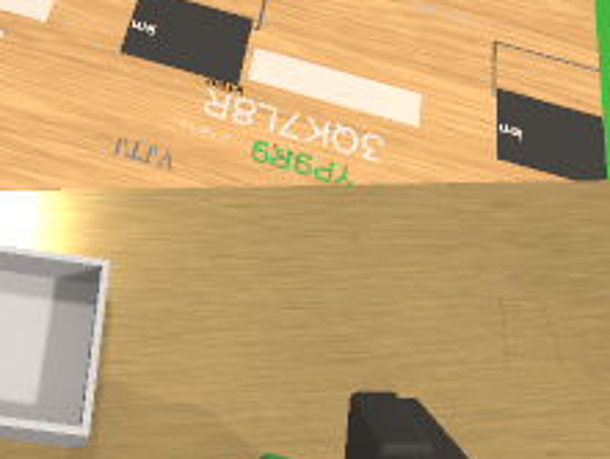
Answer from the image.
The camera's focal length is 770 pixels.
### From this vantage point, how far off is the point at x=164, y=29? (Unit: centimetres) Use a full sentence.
Looking through the camera, the point at x=164, y=29 is about 34.0 cm away.

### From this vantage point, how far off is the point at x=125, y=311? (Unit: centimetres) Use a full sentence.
Looking through the camera, the point at x=125, y=311 is about 27.2 cm away.

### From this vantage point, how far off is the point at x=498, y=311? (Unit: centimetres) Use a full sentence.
Looking through the camera, the point at x=498, y=311 is about 32.4 cm away.

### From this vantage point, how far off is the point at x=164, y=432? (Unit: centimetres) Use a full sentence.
Looking through the camera, the point at x=164, y=432 is about 25.7 cm away.

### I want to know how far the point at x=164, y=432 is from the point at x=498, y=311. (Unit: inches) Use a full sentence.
The point at x=164, y=432 and the point at x=498, y=311 are 5.5 in apart.

